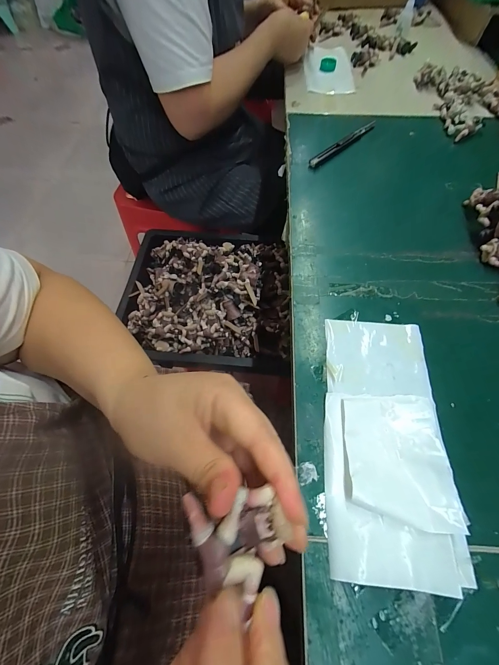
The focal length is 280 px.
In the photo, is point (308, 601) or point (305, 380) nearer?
point (308, 601)

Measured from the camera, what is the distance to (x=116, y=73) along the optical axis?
19.68 inches

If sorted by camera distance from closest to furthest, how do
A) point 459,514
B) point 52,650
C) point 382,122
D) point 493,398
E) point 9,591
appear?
point 9,591 < point 52,650 < point 459,514 < point 493,398 < point 382,122

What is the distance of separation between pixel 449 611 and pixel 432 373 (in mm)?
179

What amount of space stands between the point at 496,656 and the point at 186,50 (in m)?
0.73

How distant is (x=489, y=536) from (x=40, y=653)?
31.3 centimetres

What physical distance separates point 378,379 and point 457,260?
0.661ft

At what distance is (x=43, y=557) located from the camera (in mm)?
163

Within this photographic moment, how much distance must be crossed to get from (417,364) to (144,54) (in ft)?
1.91

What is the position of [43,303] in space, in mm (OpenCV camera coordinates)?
(-196, -28, 264)

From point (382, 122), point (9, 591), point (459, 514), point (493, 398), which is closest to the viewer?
point (9, 591)

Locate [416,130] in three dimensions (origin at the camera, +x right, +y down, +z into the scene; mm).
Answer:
(284, -343, 472)

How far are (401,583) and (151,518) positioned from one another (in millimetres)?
212

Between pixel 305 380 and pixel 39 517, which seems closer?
pixel 39 517

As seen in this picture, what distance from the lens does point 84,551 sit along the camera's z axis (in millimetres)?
188

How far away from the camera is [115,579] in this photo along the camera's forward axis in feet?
0.74

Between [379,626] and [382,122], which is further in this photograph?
[382,122]

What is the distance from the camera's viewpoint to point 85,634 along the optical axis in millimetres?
190

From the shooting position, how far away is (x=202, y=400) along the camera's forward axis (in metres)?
0.16

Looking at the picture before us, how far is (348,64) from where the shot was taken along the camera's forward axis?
22.80 inches

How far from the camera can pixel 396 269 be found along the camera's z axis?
1.103 feet

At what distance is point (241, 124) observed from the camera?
0.66m

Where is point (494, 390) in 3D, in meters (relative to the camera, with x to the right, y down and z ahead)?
(0.235, 0.056, 0.267)
